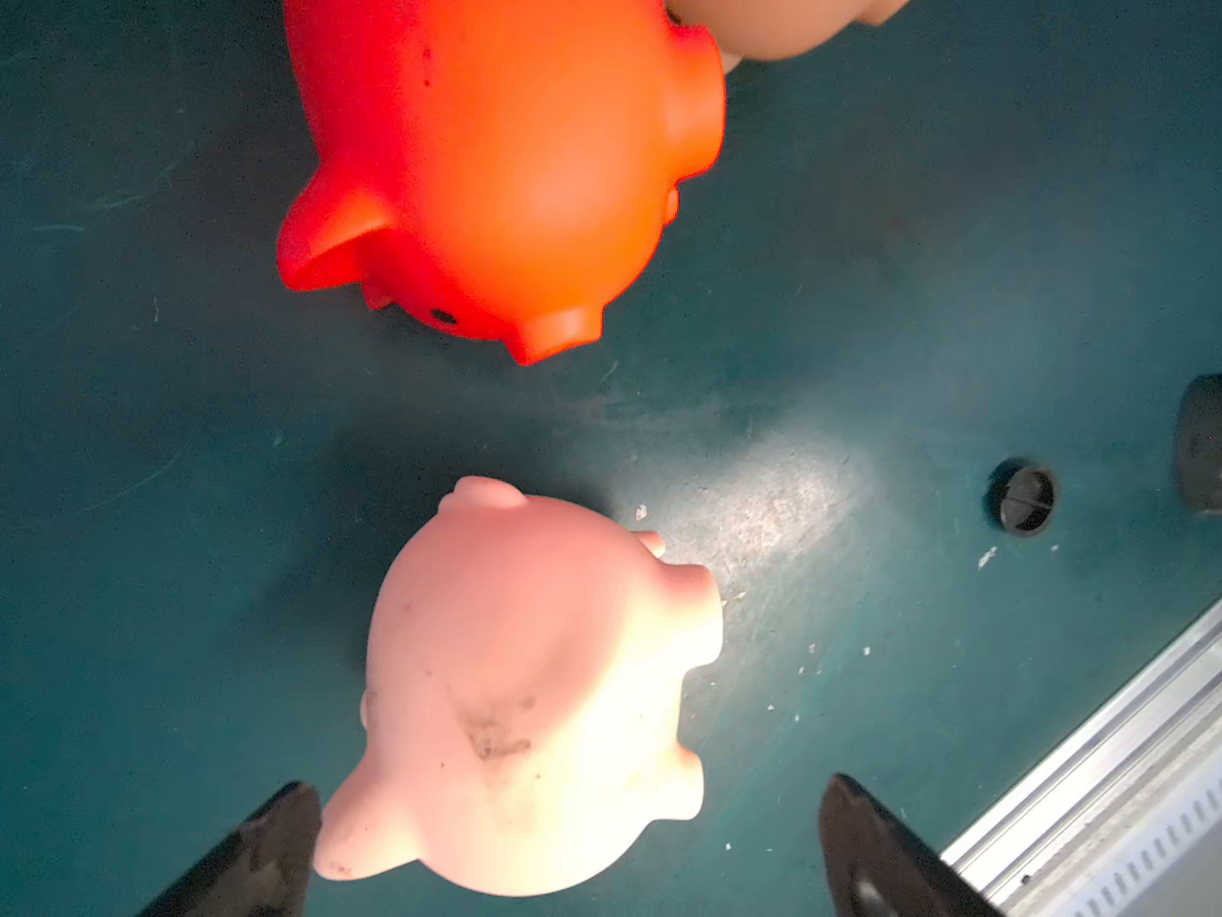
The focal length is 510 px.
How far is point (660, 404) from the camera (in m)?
0.223
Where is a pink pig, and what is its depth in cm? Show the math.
Location: (540, 635)
Endpoints: (367, 668), (682, 746)
Size in the image = sqrt((682 - 367)^2 + (746 - 668)^2) = 325 px
Physical size: about 9.3 cm
Depth = focal length * physical size / size in the image = 510 * 9.3 / 325 = 14.6 cm
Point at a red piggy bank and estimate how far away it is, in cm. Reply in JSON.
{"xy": [509, 125], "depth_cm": 10.8}
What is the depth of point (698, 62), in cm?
11.4
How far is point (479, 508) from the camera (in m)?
0.154
